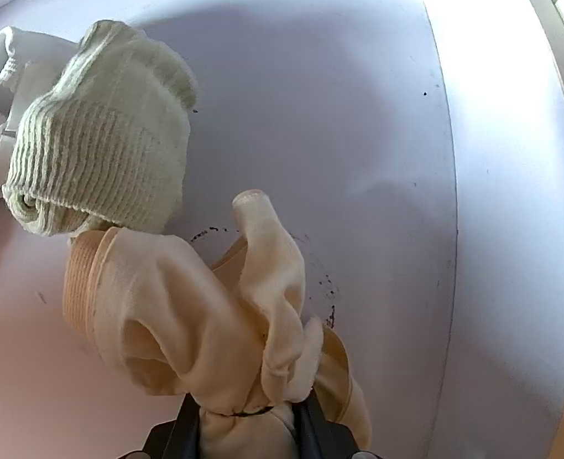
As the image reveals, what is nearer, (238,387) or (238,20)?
(238,387)

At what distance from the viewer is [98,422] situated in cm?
12.7

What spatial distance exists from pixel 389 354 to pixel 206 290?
0.287ft

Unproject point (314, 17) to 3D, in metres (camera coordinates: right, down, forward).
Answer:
(0.019, -0.114, 0.156)

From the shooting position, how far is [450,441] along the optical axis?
109 millimetres

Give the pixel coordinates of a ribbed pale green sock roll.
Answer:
[108,140]

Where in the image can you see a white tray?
[506,196]

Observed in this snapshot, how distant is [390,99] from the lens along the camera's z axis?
14.9 cm

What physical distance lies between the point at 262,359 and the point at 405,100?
133 mm

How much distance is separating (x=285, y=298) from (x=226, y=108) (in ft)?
0.305

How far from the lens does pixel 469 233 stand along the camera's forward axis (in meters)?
0.132

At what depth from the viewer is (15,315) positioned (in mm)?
133

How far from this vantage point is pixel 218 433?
0.276 ft

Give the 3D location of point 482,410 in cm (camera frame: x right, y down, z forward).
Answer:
(7.5, 6.0, 9.5)

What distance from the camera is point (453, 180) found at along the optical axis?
0.148 meters

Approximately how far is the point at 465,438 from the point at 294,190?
122 mm

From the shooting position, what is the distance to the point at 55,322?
0.133 meters

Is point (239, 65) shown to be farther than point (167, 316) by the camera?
Yes
